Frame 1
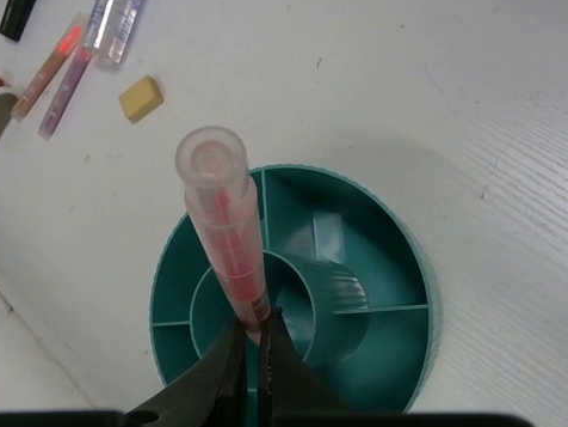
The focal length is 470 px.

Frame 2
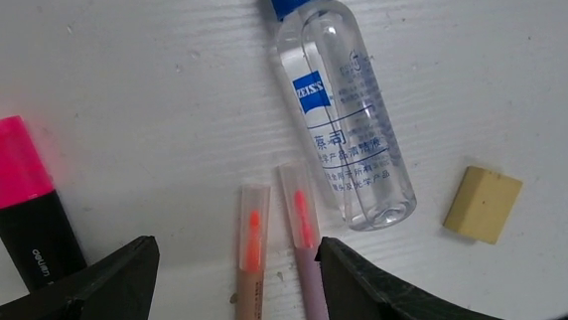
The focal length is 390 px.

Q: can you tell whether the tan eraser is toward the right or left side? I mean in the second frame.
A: Right
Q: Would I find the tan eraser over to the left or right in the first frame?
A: Left
